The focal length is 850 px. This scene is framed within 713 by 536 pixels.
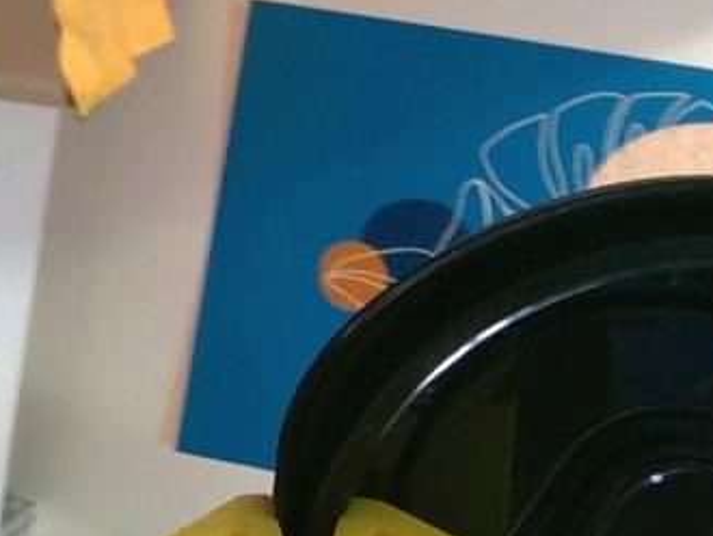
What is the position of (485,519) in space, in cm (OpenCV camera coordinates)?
(1.5, 2.9, 10.0)

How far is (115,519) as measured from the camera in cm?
78.7

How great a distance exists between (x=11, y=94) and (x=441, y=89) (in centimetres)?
36.7

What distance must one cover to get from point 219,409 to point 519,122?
1.219 ft

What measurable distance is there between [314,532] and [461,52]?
703 millimetres

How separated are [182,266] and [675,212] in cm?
70.7

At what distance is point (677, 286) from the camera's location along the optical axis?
0.093 meters

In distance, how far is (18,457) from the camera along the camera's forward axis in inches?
30.86

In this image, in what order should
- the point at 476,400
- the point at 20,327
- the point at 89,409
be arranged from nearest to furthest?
1. the point at 476,400
2. the point at 20,327
3. the point at 89,409

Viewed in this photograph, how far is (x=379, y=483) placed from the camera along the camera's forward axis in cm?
9.5

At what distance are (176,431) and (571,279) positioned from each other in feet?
2.410

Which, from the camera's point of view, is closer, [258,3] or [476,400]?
[476,400]

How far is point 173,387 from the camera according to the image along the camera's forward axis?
2.540 ft

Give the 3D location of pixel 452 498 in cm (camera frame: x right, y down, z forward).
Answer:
(1.1, 2.6, 9.9)

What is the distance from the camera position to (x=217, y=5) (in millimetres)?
743

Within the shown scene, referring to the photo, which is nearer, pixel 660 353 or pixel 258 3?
pixel 660 353

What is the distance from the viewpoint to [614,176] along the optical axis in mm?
752

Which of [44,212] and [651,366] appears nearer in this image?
[651,366]

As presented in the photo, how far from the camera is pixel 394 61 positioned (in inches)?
29.41

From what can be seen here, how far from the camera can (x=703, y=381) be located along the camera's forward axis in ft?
0.322

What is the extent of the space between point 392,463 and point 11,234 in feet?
1.977

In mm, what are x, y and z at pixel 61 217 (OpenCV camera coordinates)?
(-270, -46, 760)

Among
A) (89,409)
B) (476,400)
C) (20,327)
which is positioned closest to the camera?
(476,400)
